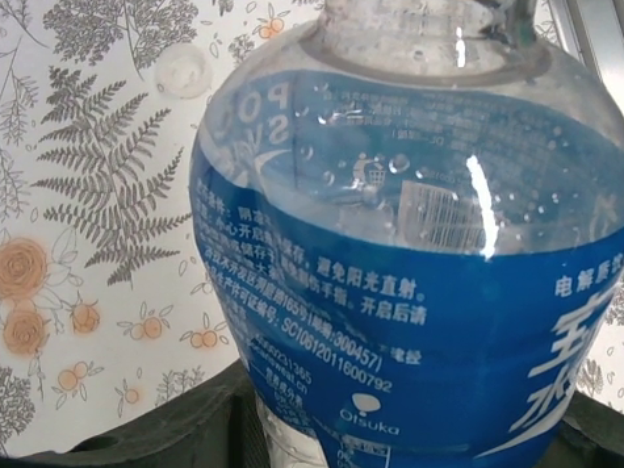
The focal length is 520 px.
Prompt: If a printer prints this photo starting from its top edge, which of the bottle at (417, 296) or the cap at (183, 70) gets printed first?
(A) the bottle (B) the cap
Response: B

Prompt: If paint floods the photo upward from the bottom, does the cap at (183, 70) stay clear of it longer than the bottle at (417, 296)?
(A) no (B) yes
Response: B

Prompt: If a robot cleared objects in order of distance from the camera, nearest first, would the cap at (183, 70) be cleared before the bottle at (417, 296)?
(A) yes (B) no
Response: B

Prompt: Suppose the robot wants the bottle at (417, 296) to leave its view as fast as possible. Should it rotate the camera right or left?
(A) right (B) left
Response: B

Prompt: In the OpenGL convention, where the camera looks down the negative z axis, which object has the more negative z value, the cap at (183, 70) or the bottle at (417, 296)?
(A) the cap (B) the bottle
Response: A

Prompt: A list of the two items meant to run from left to right was accidentally written right to left. Which item heads that mistaken list, the bottle at (417, 296) or the cap at (183, 70)?
(A) the cap (B) the bottle
Response: B

